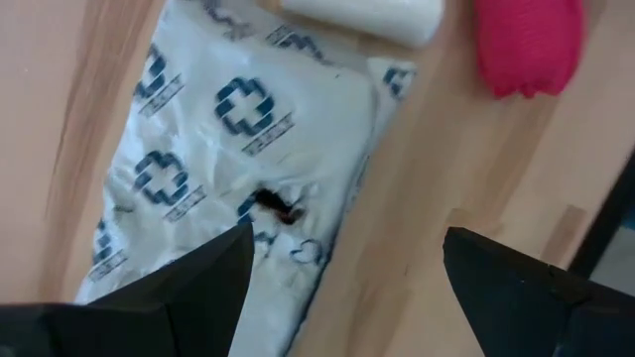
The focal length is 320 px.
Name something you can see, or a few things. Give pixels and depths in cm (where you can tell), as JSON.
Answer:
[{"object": "small white cylinder", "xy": [362, 15]}, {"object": "grey patterned pack", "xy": [228, 170], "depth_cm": 13.7}]

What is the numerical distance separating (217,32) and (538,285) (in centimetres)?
13.9

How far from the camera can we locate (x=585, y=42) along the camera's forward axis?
19.6cm

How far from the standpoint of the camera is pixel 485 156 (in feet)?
0.684

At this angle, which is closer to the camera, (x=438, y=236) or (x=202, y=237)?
(x=202, y=237)

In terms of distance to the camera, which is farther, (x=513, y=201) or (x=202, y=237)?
(x=513, y=201)

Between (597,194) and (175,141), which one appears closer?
(175,141)

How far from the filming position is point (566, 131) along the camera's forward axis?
8.29 inches

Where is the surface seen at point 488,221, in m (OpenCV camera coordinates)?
(0.118, 0.028, 0.223)

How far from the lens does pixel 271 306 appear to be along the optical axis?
152 millimetres

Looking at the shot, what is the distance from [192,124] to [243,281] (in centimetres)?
7.4

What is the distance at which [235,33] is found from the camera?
135 mm

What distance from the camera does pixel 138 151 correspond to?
5.53 inches

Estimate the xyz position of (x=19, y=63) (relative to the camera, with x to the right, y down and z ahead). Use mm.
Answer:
(-154, -60, 162)

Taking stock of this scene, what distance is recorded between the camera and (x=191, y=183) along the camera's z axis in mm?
140

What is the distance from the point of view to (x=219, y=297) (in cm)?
7.8

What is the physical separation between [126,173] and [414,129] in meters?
0.158

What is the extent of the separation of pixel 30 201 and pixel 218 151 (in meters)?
0.130
